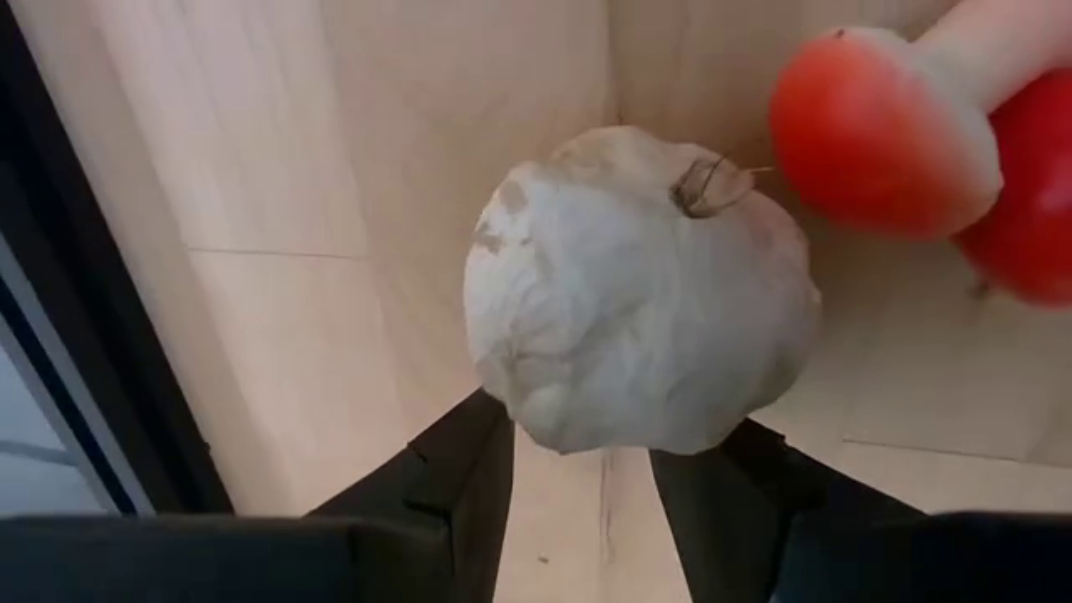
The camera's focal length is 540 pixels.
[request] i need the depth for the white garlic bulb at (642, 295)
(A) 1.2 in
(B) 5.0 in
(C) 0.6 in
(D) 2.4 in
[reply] D
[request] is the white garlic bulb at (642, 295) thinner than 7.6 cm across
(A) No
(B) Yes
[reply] B
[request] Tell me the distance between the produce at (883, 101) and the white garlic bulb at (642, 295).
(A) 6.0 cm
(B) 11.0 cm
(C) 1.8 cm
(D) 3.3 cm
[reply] D
